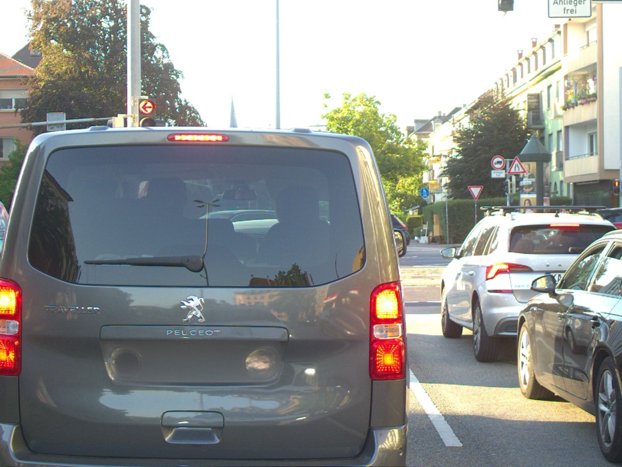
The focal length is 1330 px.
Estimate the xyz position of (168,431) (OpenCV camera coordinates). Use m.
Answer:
(-0.59, 0.81, 5.48)

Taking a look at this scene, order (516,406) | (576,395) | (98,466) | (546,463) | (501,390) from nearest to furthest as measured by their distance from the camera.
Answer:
(98,466)
(546,463)
(576,395)
(516,406)
(501,390)

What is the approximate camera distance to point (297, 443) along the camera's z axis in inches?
216

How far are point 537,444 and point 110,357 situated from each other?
14.8ft

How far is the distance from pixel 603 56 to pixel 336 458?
65021mm

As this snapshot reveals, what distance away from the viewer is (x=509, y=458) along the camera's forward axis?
839 cm

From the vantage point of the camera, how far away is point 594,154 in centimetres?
7350

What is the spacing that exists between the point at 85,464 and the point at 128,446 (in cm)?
22

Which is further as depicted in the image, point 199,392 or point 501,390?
point 501,390

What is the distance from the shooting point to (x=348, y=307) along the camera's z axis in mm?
5558

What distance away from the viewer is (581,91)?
7342 cm

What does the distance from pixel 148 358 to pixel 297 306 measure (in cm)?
65

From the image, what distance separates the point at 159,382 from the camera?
5.47m

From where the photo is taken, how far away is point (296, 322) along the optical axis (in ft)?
18.1

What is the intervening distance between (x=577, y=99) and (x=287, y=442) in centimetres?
6939

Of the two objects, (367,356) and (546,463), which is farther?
(546,463)

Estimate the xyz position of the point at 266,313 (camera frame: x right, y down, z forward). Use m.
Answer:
(-0.19, 0.33, 5.50)

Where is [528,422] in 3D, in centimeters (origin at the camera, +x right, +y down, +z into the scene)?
(162, 140, 997)

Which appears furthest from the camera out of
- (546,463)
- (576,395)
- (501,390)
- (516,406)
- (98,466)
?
(501,390)

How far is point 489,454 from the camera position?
8.66m

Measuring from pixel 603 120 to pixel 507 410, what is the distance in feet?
203

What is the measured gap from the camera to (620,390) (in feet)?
26.8

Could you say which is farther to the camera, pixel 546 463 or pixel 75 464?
pixel 546 463
